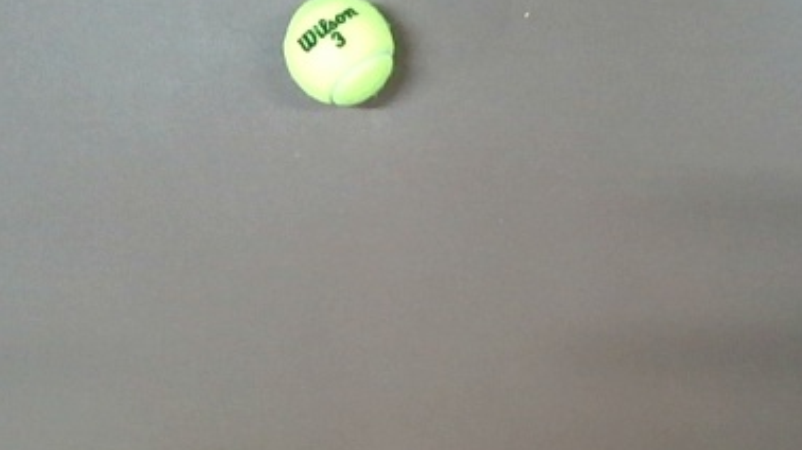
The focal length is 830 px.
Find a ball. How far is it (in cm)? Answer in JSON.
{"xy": [336, 45], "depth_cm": 49.7}
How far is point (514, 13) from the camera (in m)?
0.546
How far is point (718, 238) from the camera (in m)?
0.580
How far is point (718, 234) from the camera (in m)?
0.579
